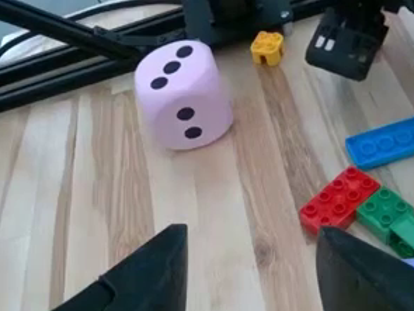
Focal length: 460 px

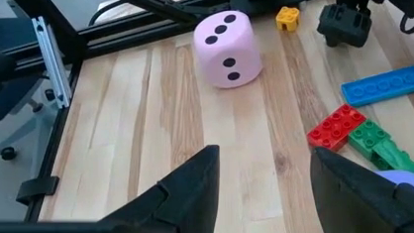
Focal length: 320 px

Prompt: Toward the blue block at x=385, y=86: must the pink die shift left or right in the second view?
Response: Right

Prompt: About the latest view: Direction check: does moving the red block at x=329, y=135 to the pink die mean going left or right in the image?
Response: Left

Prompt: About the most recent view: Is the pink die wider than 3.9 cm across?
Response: Yes

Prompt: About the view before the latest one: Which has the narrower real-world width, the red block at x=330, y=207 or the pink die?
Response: The red block

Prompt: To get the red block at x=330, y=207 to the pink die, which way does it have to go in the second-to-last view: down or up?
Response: Up

